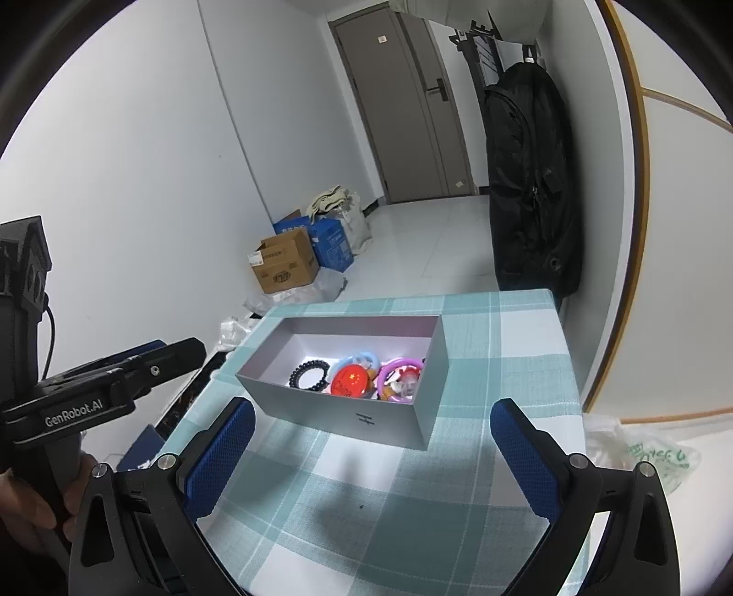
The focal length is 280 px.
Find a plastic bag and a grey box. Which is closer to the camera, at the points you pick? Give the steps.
Plastic bag: pixel (329, 282), depth ≈ 130.0 cm
Grey box: pixel (298, 340), depth ≈ 33.0 cm
Compare the depths: 33.0 < 130.0
Answer: grey box
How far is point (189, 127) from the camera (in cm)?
83.4
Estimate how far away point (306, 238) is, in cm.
125.7
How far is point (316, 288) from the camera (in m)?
1.233
